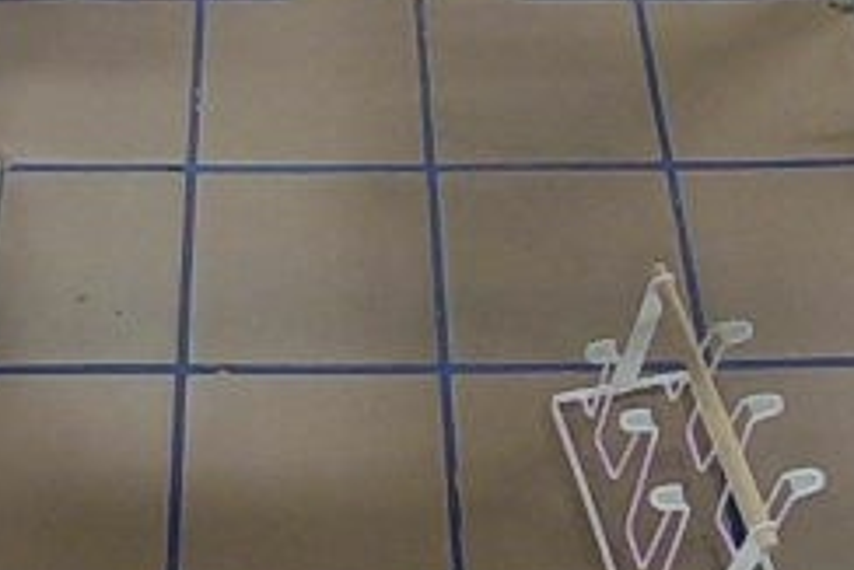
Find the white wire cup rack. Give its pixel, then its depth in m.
(659, 449), 1.139 m
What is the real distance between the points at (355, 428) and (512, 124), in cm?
39.7
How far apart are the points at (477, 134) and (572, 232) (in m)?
0.149
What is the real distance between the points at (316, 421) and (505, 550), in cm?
20.3
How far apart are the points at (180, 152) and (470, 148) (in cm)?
29.4
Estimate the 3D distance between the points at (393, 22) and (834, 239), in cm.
51.1
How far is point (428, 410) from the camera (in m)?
1.156
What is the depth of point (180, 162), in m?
1.304
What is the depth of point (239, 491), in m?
1.120
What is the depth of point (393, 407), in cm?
116.0
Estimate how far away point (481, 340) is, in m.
1.194
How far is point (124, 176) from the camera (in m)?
1.299
